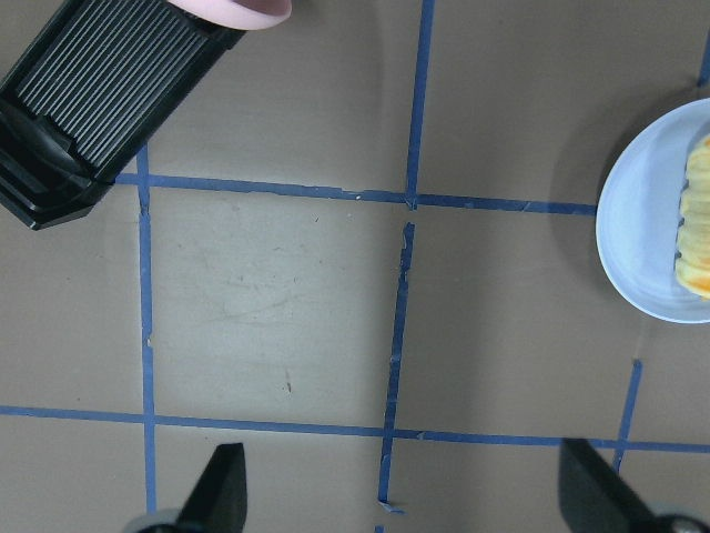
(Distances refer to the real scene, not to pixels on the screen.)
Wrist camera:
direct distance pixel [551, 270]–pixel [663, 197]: 11.6cm
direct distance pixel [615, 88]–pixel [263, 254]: 34.1cm
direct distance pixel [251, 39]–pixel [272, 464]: 40.5cm
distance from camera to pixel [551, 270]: 48.1cm
